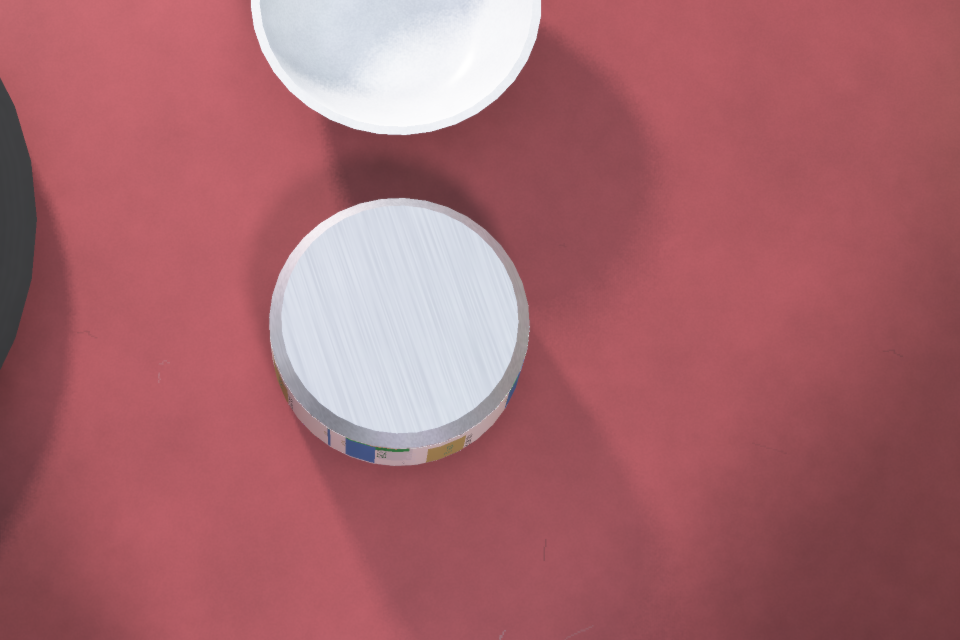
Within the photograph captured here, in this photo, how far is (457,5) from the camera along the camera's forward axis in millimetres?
796

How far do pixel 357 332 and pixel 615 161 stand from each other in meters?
0.121

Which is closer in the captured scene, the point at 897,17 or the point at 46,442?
the point at 46,442

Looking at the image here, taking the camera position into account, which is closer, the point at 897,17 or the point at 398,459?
the point at 398,459

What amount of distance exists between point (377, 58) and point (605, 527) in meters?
0.183

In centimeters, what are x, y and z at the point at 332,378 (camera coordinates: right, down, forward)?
(-4.7, 1.9, 72.4)

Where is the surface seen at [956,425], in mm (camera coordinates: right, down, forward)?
(163, 36, 768)

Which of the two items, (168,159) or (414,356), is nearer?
(414,356)

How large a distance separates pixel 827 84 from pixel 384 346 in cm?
19.4

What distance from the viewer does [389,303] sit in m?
0.732

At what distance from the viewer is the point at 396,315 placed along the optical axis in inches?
28.78

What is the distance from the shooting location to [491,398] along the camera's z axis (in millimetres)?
726

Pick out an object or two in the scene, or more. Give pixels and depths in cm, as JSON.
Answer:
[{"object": "can", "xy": [398, 331], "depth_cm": 73.0}]

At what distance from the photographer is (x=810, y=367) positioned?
2.529ft

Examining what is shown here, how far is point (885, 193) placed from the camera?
31.10 inches

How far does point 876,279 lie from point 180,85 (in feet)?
0.825

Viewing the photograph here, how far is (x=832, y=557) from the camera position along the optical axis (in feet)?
2.471

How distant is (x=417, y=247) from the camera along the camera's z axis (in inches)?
29.05
